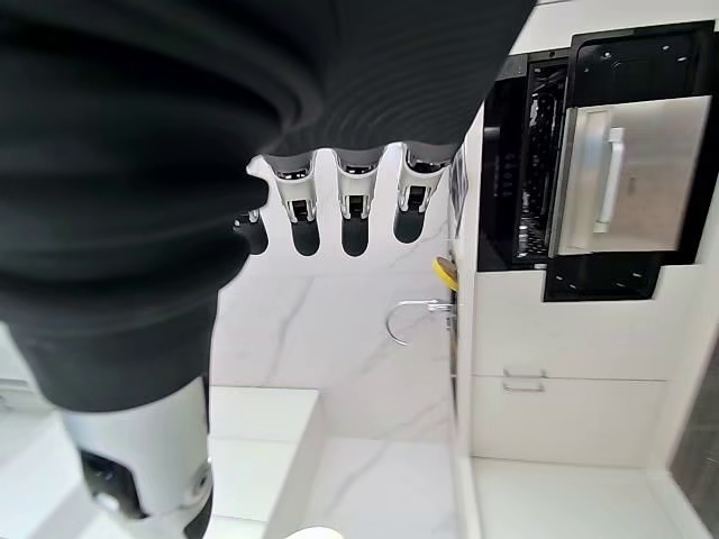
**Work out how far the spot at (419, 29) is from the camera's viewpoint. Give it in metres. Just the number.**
0.077

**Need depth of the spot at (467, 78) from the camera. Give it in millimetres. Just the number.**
88

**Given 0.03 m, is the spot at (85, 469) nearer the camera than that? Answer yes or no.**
no

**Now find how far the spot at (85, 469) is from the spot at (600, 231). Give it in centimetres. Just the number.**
100.1

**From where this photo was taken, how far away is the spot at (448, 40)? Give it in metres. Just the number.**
0.081

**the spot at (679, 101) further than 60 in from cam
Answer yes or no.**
no

